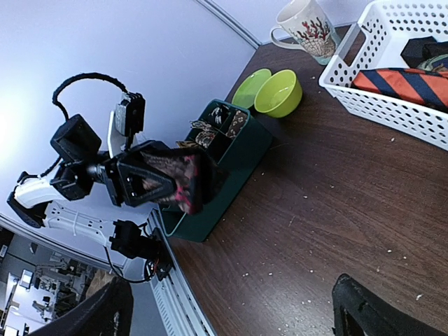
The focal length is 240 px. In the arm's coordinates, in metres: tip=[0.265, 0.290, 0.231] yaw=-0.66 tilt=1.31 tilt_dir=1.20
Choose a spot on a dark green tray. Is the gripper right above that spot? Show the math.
Dark green tray: pixel (240, 160)
Spot straight below the gripper: (375, 307)
Offset right in the image ≈ -0.143 m
Offset up in the image ≈ 0.303 m
Image right, in the arm's axes = (cos(yaw), sin(yaw)) = (cos(-0.66), sin(-0.66)) = (0.790, -0.613)
Image up, in the arm's axes = (-sin(yaw), cos(yaw)) = (0.613, 0.790)
Move = offset right × image right + offset up × image up = -0.143 × (0.790, -0.613) + 0.303 × (0.613, 0.790) = (0.073, 0.327) m
Goal = tip + move = (0.265, 0.290) + (0.073, 0.327) = (0.338, 0.617) m
Length of the move = √(0.073² + 0.327²) = 0.335 m
Lined up (within 0.02 m)? 0.335 ≥ 0.02, so no
